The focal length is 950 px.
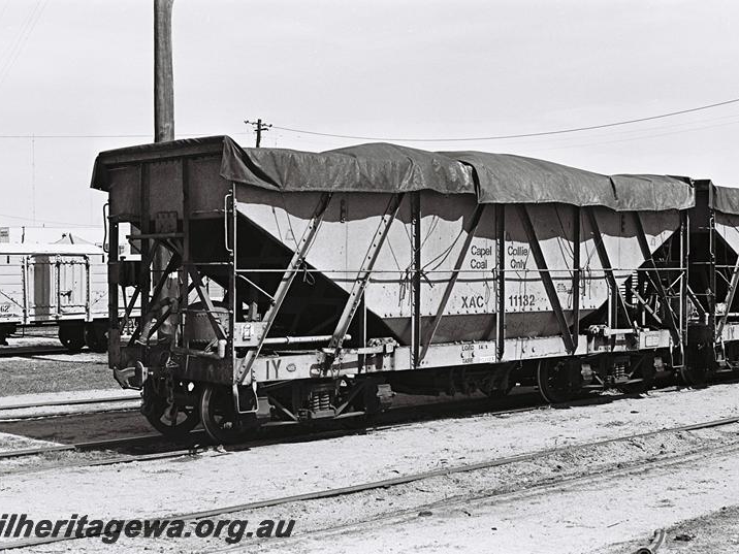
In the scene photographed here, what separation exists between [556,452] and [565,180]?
4776 millimetres

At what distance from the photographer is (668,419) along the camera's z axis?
13.6m

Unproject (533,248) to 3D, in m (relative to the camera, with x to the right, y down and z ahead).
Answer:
(2.41, -0.43, 14.03)

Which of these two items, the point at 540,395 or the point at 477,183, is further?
the point at 540,395

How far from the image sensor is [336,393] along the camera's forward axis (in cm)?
1189

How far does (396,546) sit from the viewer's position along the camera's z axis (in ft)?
23.5

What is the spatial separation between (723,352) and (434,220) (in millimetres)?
7535

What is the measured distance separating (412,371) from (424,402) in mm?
2361

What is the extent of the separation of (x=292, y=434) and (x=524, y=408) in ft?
13.7

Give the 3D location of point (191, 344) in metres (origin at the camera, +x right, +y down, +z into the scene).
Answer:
(-2.16, 0.81, 11.56)

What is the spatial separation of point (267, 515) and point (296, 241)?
12.9 ft

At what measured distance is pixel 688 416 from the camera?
45.8 ft

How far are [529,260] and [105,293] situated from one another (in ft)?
57.1

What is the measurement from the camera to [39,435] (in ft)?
40.3

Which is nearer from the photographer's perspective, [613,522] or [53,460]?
[613,522]

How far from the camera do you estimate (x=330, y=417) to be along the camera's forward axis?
11.8 m

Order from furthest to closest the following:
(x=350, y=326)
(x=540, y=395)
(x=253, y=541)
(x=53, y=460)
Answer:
(x=540, y=395), (x=350, y=326), (x=53, y=460), (x=253, y=541)

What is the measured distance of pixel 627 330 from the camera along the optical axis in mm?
15185

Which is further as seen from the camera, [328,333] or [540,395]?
[540,395]

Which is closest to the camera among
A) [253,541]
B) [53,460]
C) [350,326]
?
[253,541]

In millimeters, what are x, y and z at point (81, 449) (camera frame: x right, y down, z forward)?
(-3353, 2003, 11067)

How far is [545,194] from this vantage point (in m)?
13.6

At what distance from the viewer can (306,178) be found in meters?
11.1
